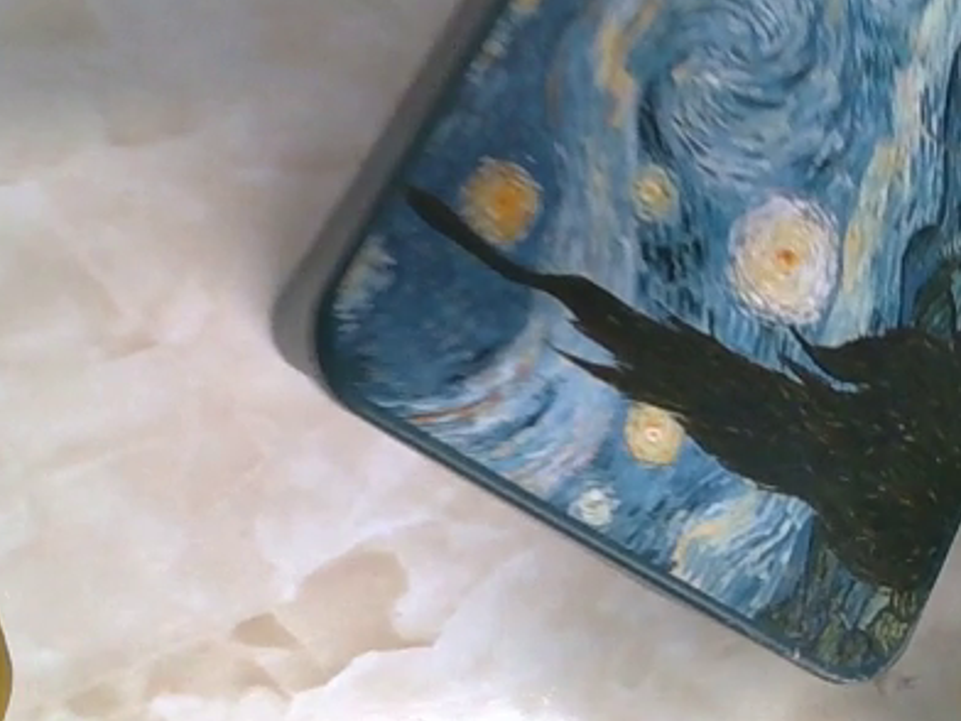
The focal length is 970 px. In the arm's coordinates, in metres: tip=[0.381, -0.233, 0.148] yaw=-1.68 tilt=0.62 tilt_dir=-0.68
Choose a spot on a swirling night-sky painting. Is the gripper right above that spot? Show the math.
Swirling night-sky painting: pixel (704, 273)
Where the gripper would land: (275, 477)
Gap right in the image ~ 0.060 m
Gap up in the image ~ 0.042 m
Image right, in the arm's axes = (cos(yaw), sin(yaw)) = (cos(-1.68), sin(-1.68)) = (-0.109, -0.994)
Image up, in the arm's axes = (-sin(yaw), cos(yaw)) = (0.994, -0.109)
Move = gap right * image right + gap up * image up = 0.060 * (-0.109, -0.994) + 0.042 * (0.994, -0.109) = (0.035, -0.064) m
New position = tip + move = (0.381, -0.233) + (0.035, -0.064) = (0.416, -0.297) m
Length of the move = sqrt(0.035**2 + (-0.064)**2) = 0.073 m
Lined up (within 0.02 m)? 0.073 >= 0.02, so no
